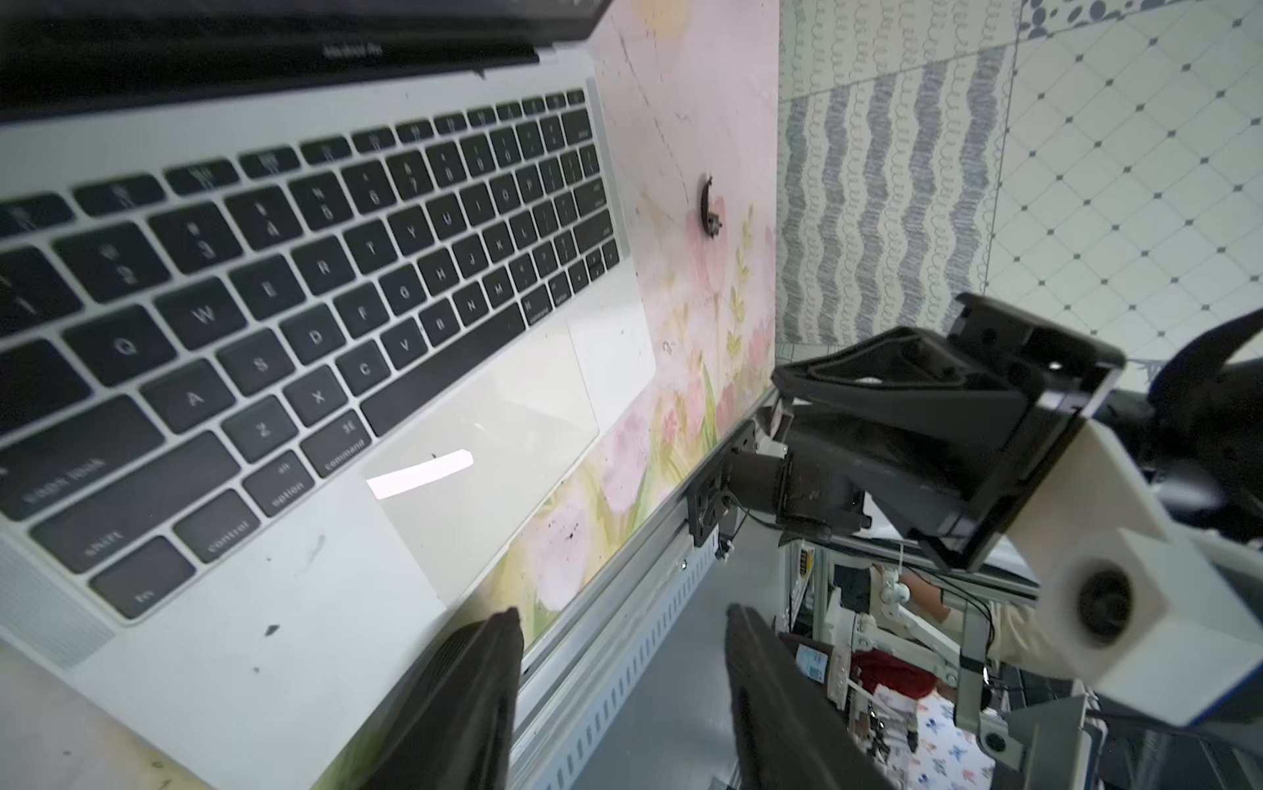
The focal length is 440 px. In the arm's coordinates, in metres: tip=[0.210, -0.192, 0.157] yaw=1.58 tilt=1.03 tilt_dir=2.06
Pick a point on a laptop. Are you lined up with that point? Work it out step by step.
Laptop: pixel (326, 347)
Where the gripper would land if it went straight down: (623, 636)
Gap right in the image ≈ -0.002 m
Gap up in the image ≈ 0.060 m
Image right, in the arm's axes = (cos(yaw), sin(yaw)) = (cos(1.58), sin(1.58)) = (-0.009, 1.000)
Image up, in the arm's axes = (-sin(yaw), cos(yaw)) = (-1.000, -0.009)
Move = gap right × image right + gap up × image up = -0.002 × (-0.009, 1.000) + 0.060 × (-1.000, -0.009) = (-0.060, -0.003) m
Goal = tip + move = (0.210, -0.192) + (-0.060, -0.003) = (0.150, -0.195) m
Distance to move = √((-0.060)² + (-0.003)²) = 0.060 m
Lined up (within 0.02 m)? 0.060 ≥ 0.02, so no
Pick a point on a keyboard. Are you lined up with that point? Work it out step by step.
Keyboard: pixel (256, 300)
Where the gripper would land if it went straight down: (623, 636)
Gap right in the image ≈ -0.022 m
Gap up in the image ≈ 0.074 m
Image right, in the arm's axes = (cos(yaw), sin(yaw)) = (cos(1.58), sin(1.58)) = (-0.009, 1.000)
Image up, in the arm's axes = (-sin(yaw), cos(yaw)) = (-1.000, -0.009)
Move = gap right × image right + gap up × image up = -0.022 × (-0.009, 1.000) + 0.074 × (-1.000, -0.009) = (-0.074, -0.023) m
Goal = tip + move = (0.210, -0.192) + (-0.074, -0.023) = (0.136, -0.215) m
Distance to move = √((-0.074)² + (-0.023)²) = 0.077 m
Lined up (within 0.02 m)? 0.077 ≥ 0.02, so no
